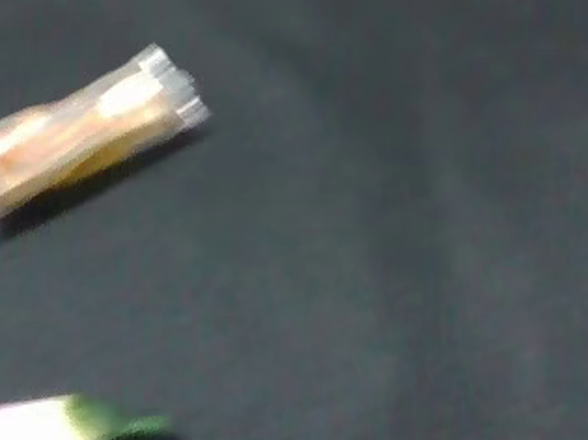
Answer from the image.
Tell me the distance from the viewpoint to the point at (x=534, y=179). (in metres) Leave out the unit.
0.574
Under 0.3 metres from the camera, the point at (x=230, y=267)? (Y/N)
N
